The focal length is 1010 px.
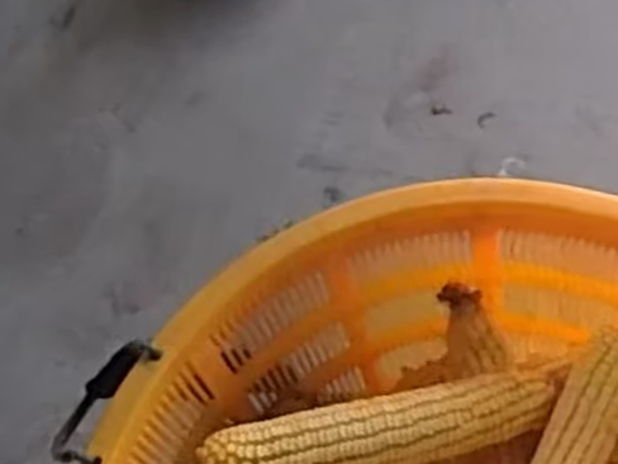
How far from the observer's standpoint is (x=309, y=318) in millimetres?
725

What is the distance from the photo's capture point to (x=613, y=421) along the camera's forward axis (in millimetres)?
665

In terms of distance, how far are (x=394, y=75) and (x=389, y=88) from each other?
19 mm

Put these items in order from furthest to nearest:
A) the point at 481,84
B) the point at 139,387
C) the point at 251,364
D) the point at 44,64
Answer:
the point at 44,64, the point at 481,84, the point at 251,364, the point at 139,387

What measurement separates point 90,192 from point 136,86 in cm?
14.6

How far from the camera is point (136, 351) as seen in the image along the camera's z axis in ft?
2.17

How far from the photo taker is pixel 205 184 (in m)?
1.14

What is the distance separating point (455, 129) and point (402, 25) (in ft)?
0.55

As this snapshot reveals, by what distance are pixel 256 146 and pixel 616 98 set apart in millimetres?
409

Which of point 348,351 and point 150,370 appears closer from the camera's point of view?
point 150,370

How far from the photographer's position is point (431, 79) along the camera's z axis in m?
1.16

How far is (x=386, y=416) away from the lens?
665 mm

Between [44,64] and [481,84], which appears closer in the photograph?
[481,84]

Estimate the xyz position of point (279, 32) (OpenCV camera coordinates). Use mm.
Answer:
(-36, -241, 1216)

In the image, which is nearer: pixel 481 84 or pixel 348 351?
pixel 348 351

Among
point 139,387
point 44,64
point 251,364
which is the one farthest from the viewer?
point 44,64

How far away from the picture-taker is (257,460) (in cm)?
65.4

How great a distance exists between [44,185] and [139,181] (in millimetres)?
117

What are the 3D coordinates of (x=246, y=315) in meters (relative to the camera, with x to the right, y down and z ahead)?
(-0.041, 0.055, 0.690)

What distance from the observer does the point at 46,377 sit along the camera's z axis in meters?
1.05

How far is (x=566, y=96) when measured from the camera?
1124 millimetres

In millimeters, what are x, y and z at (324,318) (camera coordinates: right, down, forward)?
(12, 61, 732)

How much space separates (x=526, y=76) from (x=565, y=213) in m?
0.53
